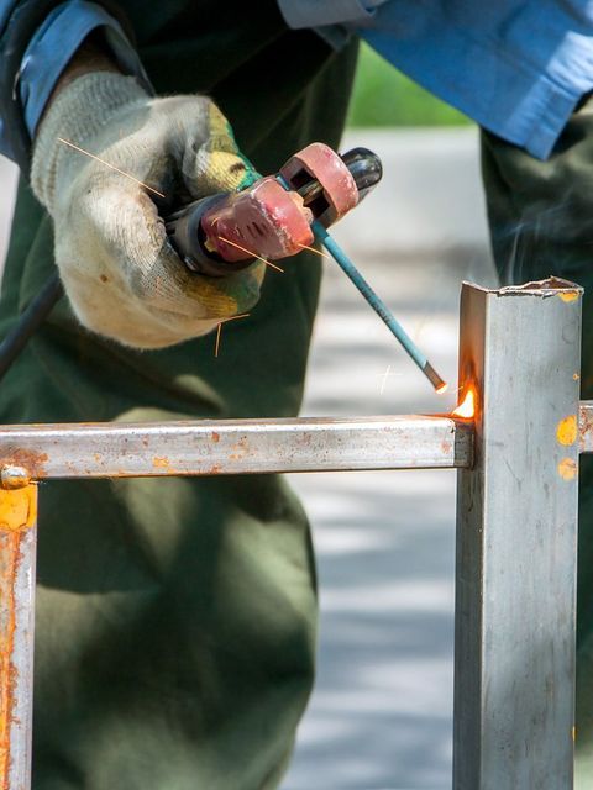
### Looking at the vertical metal post at (x=517, y=538), how wide is it?
[A] 2.9 inches
[B] 2.0 inches
B

### the white work glove at (x=127, y=215) broader than 2.5 inches
[A] No
[B] Yes
B

### width of the welding electrode holder at (x=307, y=190)?
[A] 2.2 inches
[B] 3.5 inches
[C] 1.4 inches
[D] 5.6 inches
C

### which of the vertical metal post at (x=517, y=538) and the white work glove at (x=127, y=215) does the camera see from farther away
[A] the white work glove
[B] the vertical metal post
A

### What does the welding rod at (x=377, y=305) measure across?
0.2 inches

